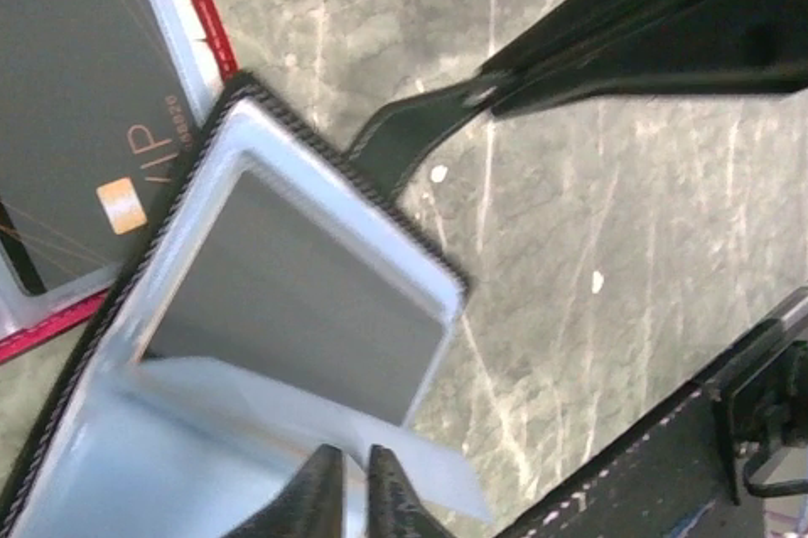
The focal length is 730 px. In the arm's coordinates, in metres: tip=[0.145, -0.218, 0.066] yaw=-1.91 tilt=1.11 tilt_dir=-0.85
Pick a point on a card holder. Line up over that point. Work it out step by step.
Card holder: at (265, 339)
Going straight down, the gripper lands at: (222, 442)
Gap right in the picture: about 0.013 m
Gap up in the picture: about 0.026 m
Picture right, in the arm's axes = (cos(yaw), sin(yaw)) = (cos(-1.91), sin(-1.91)) = (-0.333, -0.943)
Picture up, in the arm's axes = (-sin(yaw), cos(yaw)) = (0.943, -0.333)
Move = gap right * picture right + gap up * picture up = 0.013 * (-0.333, -0.943) + 0.026 * (0.943, -0.333) = (0.020, -0.021) m
Target = tip + move = (0.145, -0.218) + (0.020, -0.021) = (0.165, -0.239) m
Length of the move = sqrt(0.020^2 + (-0.021)^2) = 0.029 m
Lined up already (within 0.02 m)? 0.029 >= 0.02, so no
